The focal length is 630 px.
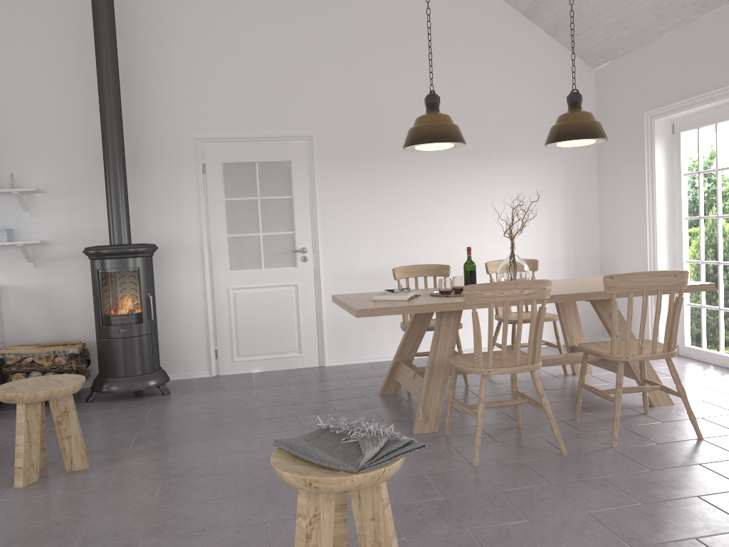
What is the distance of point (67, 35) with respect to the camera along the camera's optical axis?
5173mm

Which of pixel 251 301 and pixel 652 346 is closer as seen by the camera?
pixel 652 346

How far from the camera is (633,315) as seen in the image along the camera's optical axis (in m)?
5.69

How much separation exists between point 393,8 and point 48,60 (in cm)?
296

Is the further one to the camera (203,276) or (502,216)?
(502,216)

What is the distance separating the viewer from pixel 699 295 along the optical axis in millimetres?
5156

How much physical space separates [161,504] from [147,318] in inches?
91.0

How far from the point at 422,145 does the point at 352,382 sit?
201 centimetres

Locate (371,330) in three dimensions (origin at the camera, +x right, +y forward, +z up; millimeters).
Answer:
(62, 5781, -525)

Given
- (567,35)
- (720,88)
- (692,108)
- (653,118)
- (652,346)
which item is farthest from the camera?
(567,35)

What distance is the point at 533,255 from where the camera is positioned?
6043 mm

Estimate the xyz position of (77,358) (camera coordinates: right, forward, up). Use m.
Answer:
(-2.22, 4.88, -0.66)

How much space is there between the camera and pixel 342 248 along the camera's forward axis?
569 centimetres

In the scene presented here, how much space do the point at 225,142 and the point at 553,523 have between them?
13.6 feet

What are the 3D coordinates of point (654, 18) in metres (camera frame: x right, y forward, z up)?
(2.27, 4.94, 2.00)

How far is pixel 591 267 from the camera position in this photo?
20.2 feet

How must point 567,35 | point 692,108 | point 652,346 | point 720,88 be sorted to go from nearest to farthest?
point 652,346 < point 720,88 < point 692,108 < point 567,35

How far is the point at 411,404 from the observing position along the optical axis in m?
4.28

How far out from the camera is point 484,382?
320 cm

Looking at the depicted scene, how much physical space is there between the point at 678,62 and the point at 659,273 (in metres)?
2.52

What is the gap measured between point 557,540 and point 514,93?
453 cm

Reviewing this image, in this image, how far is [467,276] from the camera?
410 cm

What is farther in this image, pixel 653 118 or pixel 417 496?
pixel 653 118
